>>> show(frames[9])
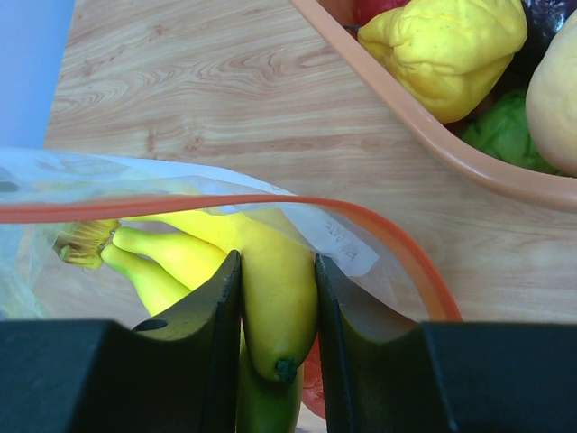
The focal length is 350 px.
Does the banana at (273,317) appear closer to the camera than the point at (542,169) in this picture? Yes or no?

Yes

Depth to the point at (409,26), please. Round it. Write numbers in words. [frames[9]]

Fifteen centimetres

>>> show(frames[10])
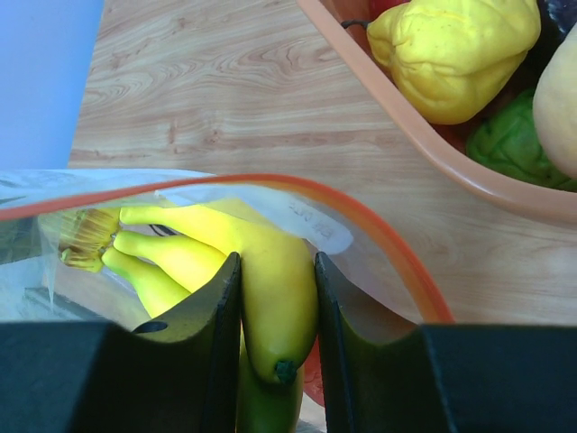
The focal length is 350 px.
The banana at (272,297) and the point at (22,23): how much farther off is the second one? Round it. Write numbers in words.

Fifty-three centimetres

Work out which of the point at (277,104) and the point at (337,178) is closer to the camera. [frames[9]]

The point at (337,178)

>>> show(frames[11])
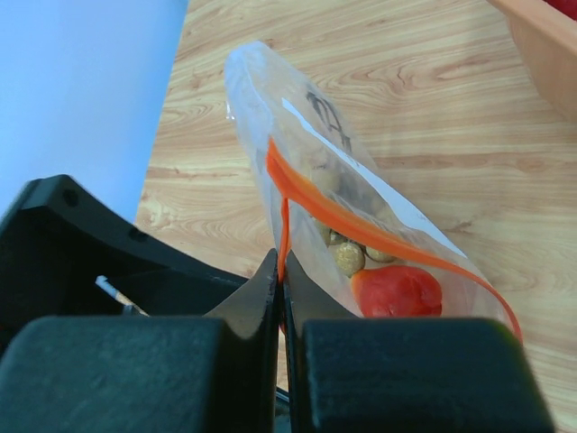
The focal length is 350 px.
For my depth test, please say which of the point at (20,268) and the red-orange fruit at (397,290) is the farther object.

The red-orange fruit at (397,290)

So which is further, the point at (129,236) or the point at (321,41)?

The point at (321,41)

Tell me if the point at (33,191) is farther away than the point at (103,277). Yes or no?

No

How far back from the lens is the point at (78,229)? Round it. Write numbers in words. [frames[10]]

Twenty centimetres

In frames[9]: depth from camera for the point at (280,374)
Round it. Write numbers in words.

Ten centimetres

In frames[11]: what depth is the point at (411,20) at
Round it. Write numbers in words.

Thirty-nine centimetres

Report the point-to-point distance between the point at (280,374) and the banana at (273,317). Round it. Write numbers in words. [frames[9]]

Two centimetres

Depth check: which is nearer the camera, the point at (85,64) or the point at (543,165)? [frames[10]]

The point at (543,165)

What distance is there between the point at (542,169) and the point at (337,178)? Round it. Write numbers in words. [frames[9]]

Seventeen centimetres

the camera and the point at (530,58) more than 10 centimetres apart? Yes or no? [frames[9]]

Yes

